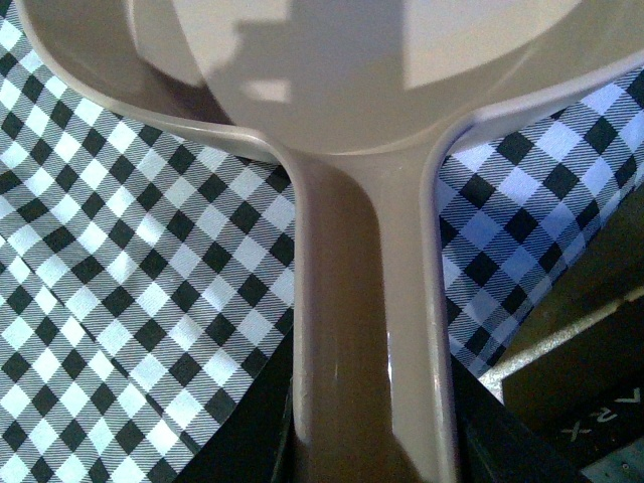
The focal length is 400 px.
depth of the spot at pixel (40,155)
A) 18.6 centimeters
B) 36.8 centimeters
A
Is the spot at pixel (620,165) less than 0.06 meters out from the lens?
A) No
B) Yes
A
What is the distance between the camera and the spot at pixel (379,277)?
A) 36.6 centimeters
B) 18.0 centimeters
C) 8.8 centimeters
C
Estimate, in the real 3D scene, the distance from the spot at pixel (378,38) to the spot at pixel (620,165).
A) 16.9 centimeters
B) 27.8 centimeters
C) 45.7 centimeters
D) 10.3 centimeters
D
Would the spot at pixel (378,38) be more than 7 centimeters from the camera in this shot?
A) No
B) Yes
B
